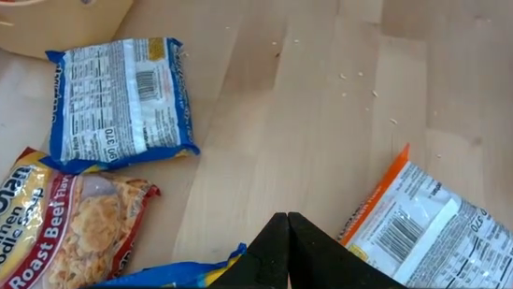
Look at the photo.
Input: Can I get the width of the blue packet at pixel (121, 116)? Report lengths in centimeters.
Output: 10.4
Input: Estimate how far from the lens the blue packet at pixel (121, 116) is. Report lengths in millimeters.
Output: 237
